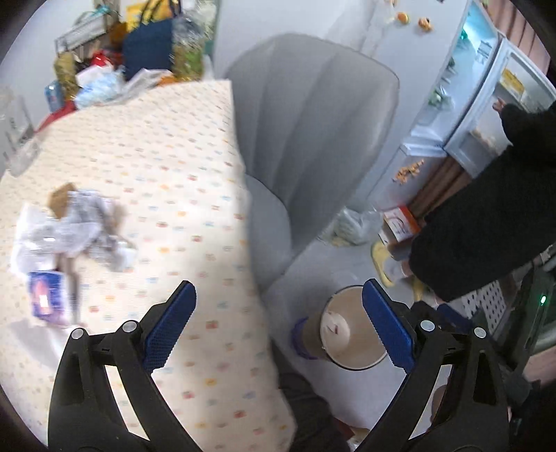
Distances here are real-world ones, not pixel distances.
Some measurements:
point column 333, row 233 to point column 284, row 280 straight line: 34.0 centimeters.
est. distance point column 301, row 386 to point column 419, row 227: 129.3 centimeters.
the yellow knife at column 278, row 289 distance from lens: No yellow knife in view.
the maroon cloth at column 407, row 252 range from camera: No maroon cloth in this image.
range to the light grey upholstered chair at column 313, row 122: 45.8 centimeters.
